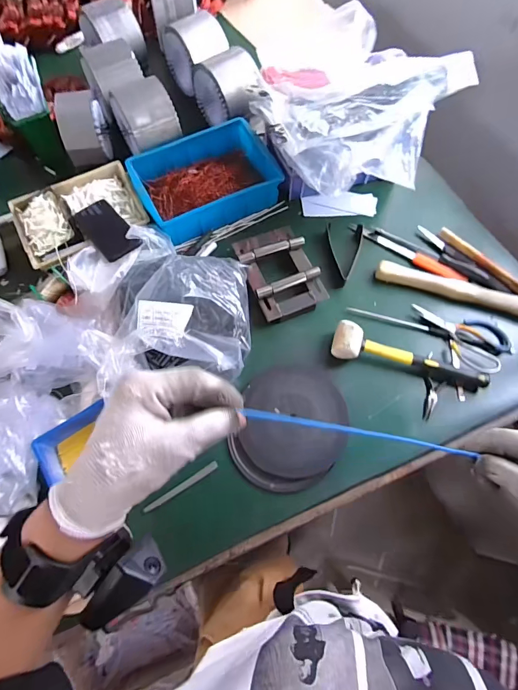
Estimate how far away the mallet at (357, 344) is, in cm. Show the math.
Opposite edges: (333, 336), (486, 387)
Physical size ≈ 29.9 cm
Size in the image = √((486 - 333)² + (387 - 336)²) = 161 px
Focal length ≈ 360 px
Distance from the camera = focal length · physical size / size in the image = 360 · 29.9 / 161 = 66.9 cm
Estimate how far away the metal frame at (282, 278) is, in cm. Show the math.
Opposite edges: (264, 232), (300, 314)
Physical size ≈ 18.3 cm
Size in the image = √((300 - 264)² + (314 - 232)²) = 90 px
Distance from the camera = focal length · physical size / size in the image = 360 · 18.3 / 90 = 73.2 cm
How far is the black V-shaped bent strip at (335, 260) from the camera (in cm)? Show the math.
Opposite edges: (362, 224), (341, 287)
Physical size ≈ 13.9 cm
Size in the image = √((362 - 341)² + (287 - 224)²) = 66 px
Distance from the camera = focal length · physical size / size in the image = 360 · 13.9 / 66 = 75.8 cm
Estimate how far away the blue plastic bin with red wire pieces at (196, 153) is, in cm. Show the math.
Opposite edges: (143, 206), (270, 152)
Physical size ≈ 30.9 cm
Size in the image = √((270 - 143)² + (206 - 152)²) = 138 px
Distance from the camera = focal length · physical size / size in the image = 360 · 30.9 / 138 = 80.6 cm
